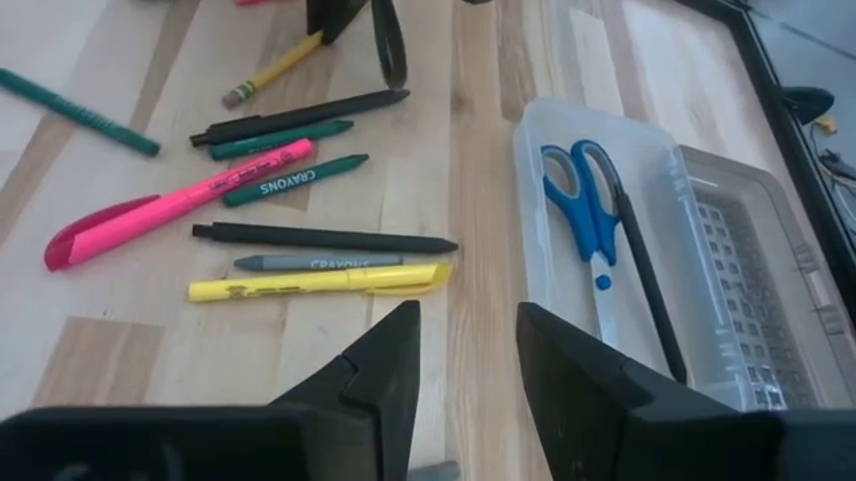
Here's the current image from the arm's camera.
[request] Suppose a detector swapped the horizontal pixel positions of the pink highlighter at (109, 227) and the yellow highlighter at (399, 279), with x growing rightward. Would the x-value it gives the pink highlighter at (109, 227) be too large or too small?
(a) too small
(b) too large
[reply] b
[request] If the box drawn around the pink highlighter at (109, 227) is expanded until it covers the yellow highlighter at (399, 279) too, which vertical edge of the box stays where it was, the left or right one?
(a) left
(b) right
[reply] a
